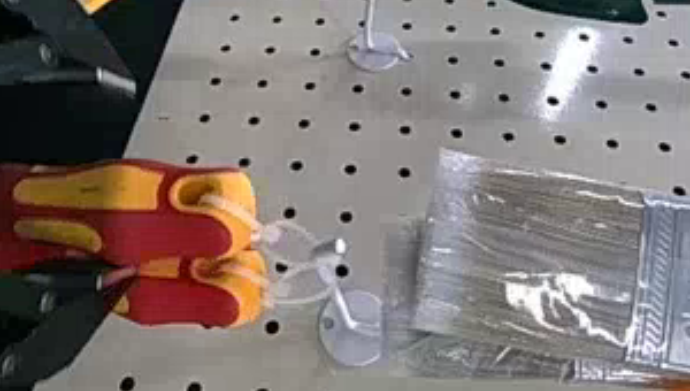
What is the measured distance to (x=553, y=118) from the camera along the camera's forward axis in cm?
28.8

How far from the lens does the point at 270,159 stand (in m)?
0.273

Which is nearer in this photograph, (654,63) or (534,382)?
(534,382)

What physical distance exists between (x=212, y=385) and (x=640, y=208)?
0.176 m

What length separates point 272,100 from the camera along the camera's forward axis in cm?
29.5

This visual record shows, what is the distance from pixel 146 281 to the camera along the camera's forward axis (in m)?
0.152

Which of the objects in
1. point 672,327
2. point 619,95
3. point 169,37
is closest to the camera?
point 672,327

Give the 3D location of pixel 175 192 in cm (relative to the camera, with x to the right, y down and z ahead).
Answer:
(-4.7, -0.1, 13.8)

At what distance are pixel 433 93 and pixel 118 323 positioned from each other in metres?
0.208

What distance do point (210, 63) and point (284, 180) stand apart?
0.335 ft

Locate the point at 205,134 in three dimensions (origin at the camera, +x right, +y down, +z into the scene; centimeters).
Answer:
(-7.9, -3.5, 28.2)

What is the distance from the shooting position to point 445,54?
315 mm

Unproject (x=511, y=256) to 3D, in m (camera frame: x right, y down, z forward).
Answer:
(0.047, 0.017, 0.142)

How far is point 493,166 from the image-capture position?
0.485ft

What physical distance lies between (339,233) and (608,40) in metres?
0.224

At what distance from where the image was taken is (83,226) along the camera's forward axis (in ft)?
0.461

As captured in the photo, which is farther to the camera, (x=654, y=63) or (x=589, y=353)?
(x=654, y=63)

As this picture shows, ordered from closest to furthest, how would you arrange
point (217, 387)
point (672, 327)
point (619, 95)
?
point (672, 327), point (217, 387), point (619, 95)

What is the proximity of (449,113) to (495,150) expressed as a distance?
3.5 centimetres

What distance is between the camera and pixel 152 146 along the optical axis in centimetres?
27.8

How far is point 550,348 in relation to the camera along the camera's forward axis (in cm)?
14.2

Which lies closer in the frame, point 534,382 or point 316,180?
point 534,382

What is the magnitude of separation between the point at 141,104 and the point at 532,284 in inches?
10.38
